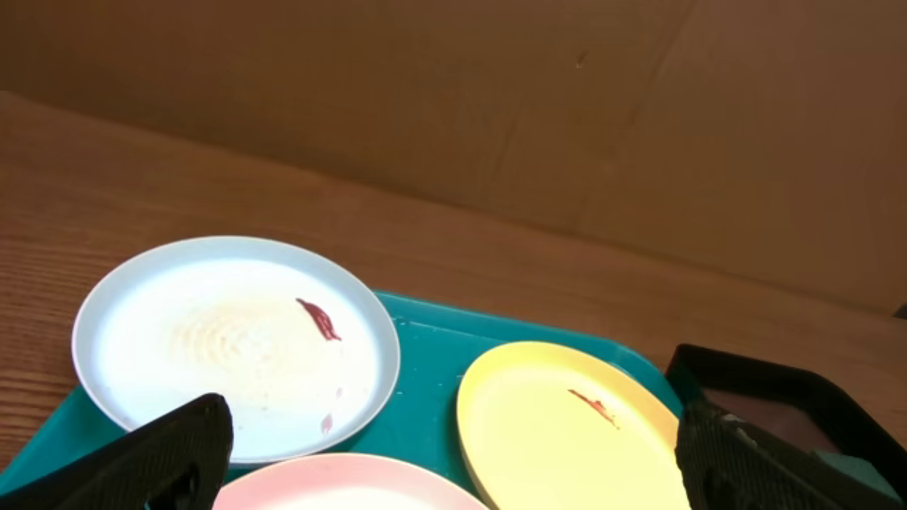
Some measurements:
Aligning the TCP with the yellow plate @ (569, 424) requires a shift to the right.
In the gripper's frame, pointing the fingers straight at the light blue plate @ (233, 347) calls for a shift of 0.14 m to the left and 0.11 m down.
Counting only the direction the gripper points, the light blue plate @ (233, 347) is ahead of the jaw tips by 0.17 m.
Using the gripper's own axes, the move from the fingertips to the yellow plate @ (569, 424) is 0.08 m to the right, 0.19 m down and 0.18 m forward.
